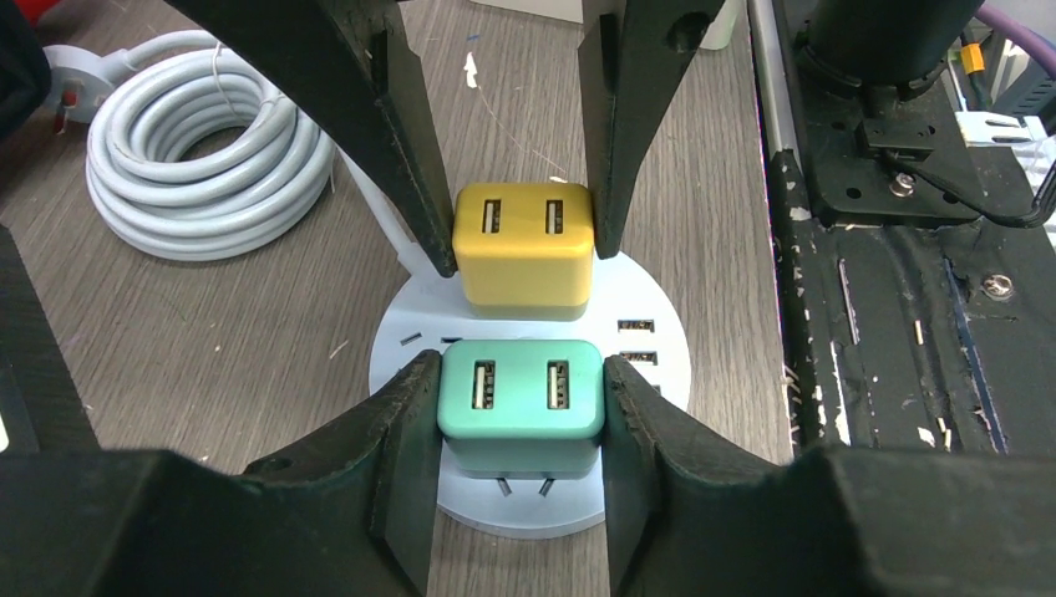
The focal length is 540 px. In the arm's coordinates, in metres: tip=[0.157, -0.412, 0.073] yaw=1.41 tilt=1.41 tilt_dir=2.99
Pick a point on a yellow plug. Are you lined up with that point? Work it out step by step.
Yellow plug: pixel (522, 223)
Spot straight below the gripper: (518, 366)
Offset right in the picture ≈ 0.003 m
Offset up in the picture ≈ 0.031 m
Picture right, in the arm's axes = (cos(yaw), sin(yaw)) = (cos(1.41), sin(1.41)) = (0.160, 0.987)
Picture up, in the arm's axes = (-sin(yaw), cos(yaw)) = (-0.987, 0.160)
Move = offset right × picture right + offset up × picture up = 0.003 × (0.160, 0.987) + 0.031 × (-0.987, 0.160) = (-0.030, 0.008) m
New position = tip + move = (0.157, -0.412) + (-0.030, 0.008) = (0.127, -0.404) m
Length of the move = √((-0.030)² + 0.008²) = 0.031 m
Lined up (within 0.02 m)? 0.031 ≥ 0.02, so no
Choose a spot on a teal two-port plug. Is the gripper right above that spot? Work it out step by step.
Teal two-port plug: pixel (522, 403)
Spot straight below the gripper: (518, 366)
Offset right in the picture ≈ 0.003 m
Offset up in the picture ≈ -0.018 m
Picture right, in the arm's axes = (cos(yaw), sin(yaw)) = (cos(1.41), sin(1.41)) = (0.160, 0.987)
Picture up, in the arm's axes = (-sin(yaw), cos(yaw)) = (-0.987, 0.160)
Move = offset right × picture right + offset up × picture up = 0.003 × (0.160, 0.987) + (-0.018) × (-0.987, 0.160) = (0.018, 0.000) m
New position = tip + move = (0.157, -0.412) + (0.018, 0.000) = (0.175, -0.412) m
Length of the move = √(0.018² + 0.000²) = 0.018 m
Lined up (within 0.02 m)? 0.018 < 0.02, so yes
